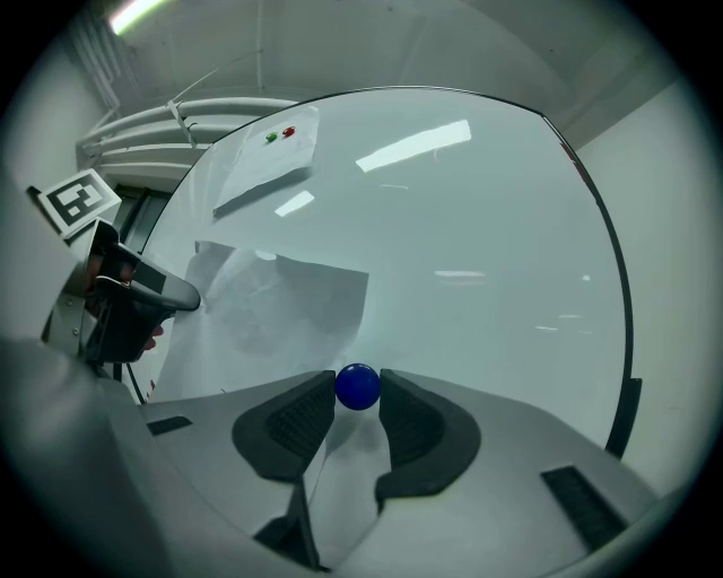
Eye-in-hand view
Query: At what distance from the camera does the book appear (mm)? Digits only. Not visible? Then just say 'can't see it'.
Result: can't see it
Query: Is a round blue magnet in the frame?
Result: yes
